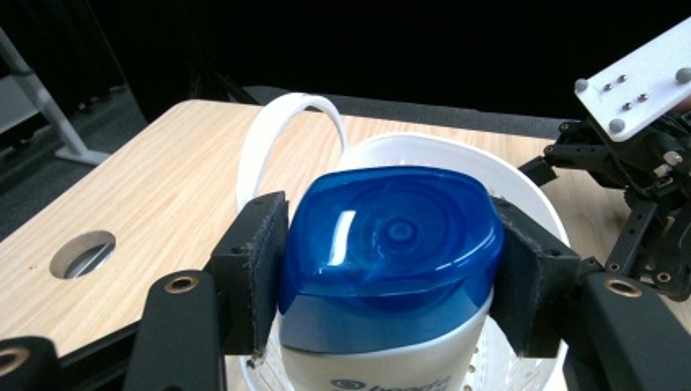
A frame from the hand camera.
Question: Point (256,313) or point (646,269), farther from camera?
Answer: point (646,269)

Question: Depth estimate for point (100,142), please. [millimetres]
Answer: 1578

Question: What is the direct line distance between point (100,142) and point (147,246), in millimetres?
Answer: 1616

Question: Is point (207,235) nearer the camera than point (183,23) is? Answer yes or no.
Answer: yes

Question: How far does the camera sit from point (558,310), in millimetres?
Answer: 71

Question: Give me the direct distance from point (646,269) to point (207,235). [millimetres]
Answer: 299

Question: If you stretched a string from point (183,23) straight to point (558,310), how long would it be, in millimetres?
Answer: 1427

